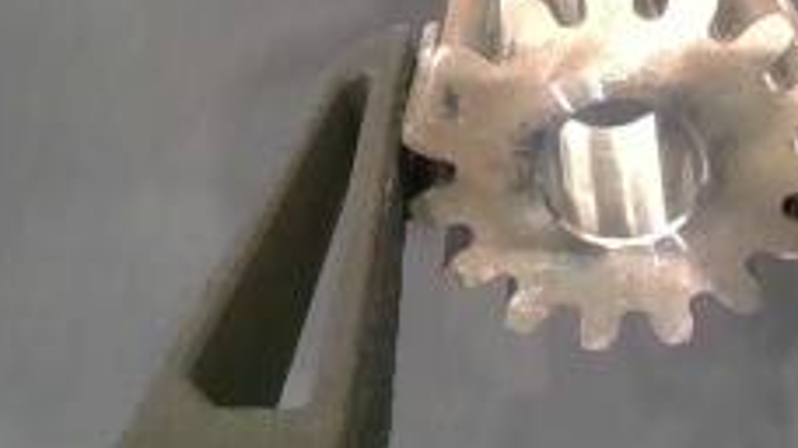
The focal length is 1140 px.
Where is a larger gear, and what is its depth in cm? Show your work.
Location: (705, 96)
Opposite edges: (467, 232), (790, 10)
Span in the image = √((790 - 467)² + (232 - 10)²) = 392 px
Real span ≈ 3.6 cm
Distance = focal length × real span / span in the image = 1140 × 3.6 / 392 = 10.5 cm
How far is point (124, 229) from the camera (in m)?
0.21
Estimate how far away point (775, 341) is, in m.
0.23
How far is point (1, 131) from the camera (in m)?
0.20
